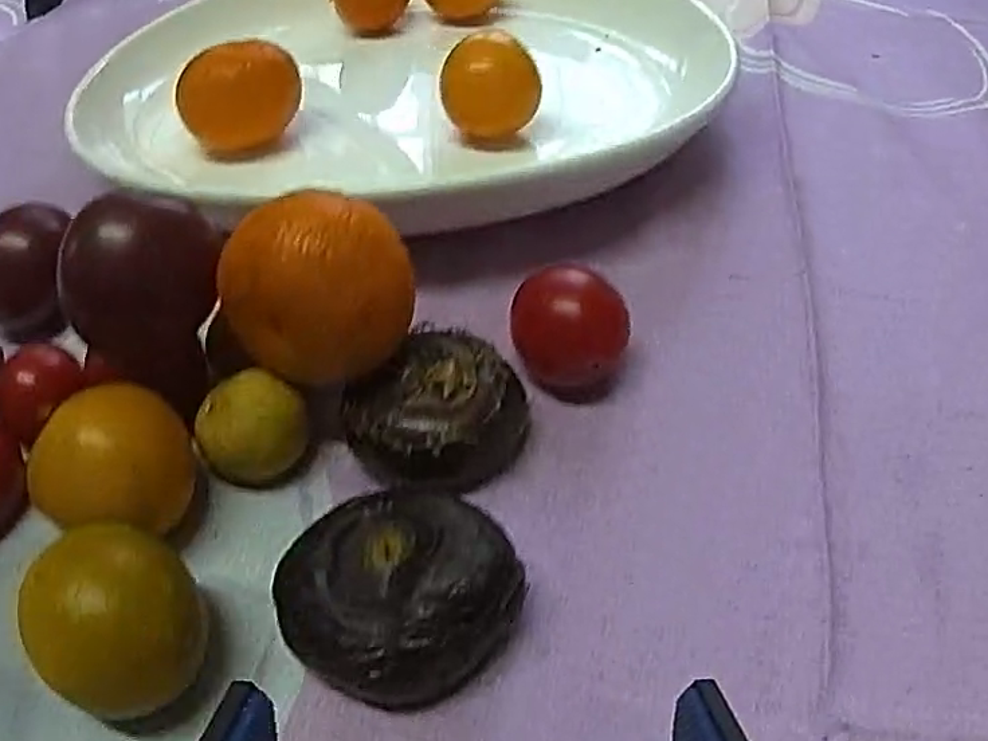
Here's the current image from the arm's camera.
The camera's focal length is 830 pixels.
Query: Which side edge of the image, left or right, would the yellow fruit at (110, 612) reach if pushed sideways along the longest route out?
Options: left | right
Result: right
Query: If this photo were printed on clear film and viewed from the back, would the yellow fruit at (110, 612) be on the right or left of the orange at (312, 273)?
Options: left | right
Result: right
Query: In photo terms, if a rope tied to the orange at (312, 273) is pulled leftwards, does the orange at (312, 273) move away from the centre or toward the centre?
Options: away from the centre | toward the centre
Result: away from the centre
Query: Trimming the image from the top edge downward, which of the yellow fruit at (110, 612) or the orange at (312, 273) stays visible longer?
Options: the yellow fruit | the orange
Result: the yellow fruit
